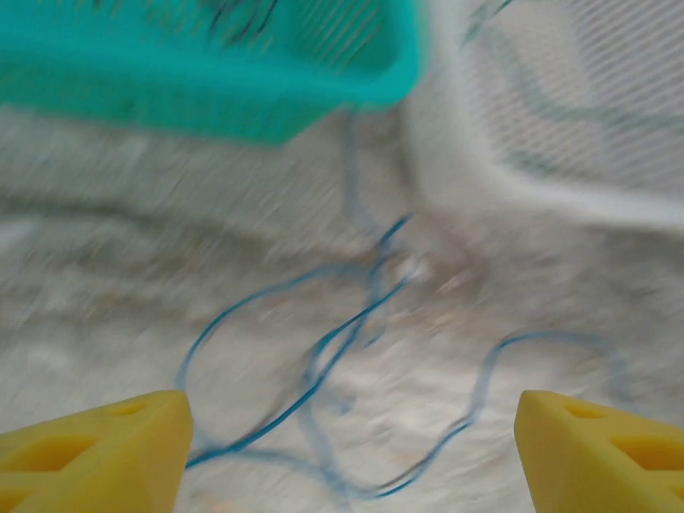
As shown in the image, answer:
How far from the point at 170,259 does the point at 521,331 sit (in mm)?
229

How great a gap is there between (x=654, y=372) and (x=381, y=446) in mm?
238

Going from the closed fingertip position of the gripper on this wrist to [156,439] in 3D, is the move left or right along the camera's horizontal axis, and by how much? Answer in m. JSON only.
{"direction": "left", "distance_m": 0.038}

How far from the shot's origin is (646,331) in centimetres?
33.1

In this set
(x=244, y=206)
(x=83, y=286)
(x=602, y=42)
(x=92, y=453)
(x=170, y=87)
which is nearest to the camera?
(x=92, y=453)

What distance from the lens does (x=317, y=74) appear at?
157mm

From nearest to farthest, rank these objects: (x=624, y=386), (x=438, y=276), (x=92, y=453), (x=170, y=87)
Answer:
(x=92, y=453) → (x=170, y=87) → (x=438, y=276) → (x=624, y=386)

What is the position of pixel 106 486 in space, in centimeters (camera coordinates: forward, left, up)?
(6.4, 3.7, -3.6)

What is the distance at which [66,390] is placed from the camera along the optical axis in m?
0.189

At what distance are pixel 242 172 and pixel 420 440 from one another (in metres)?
0.188

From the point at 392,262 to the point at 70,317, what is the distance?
0.581 ft

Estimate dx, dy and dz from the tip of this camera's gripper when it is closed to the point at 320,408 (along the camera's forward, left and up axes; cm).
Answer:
(13.3, 1.6, -4.7)

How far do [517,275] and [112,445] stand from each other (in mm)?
284

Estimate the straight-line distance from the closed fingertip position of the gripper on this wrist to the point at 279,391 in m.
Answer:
0.139

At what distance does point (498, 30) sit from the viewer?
36.1cm

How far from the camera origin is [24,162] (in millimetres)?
209

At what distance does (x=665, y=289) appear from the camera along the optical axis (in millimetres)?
354

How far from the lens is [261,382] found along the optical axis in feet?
0.721

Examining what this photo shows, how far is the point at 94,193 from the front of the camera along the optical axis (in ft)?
0.709

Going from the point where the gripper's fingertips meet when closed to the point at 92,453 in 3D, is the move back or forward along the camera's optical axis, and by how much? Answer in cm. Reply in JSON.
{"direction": "back", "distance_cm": 2.8}

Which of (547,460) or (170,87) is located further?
(170,87)

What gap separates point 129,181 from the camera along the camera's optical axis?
0.224 metres

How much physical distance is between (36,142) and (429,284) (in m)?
0.234

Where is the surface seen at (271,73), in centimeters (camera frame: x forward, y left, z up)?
(15.0, 2.7, 6.6)

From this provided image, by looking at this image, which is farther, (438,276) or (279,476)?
(438,276)

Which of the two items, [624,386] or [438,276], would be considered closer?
[438,276]

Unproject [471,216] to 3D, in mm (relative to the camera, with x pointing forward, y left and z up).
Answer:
(301, -89, 29)
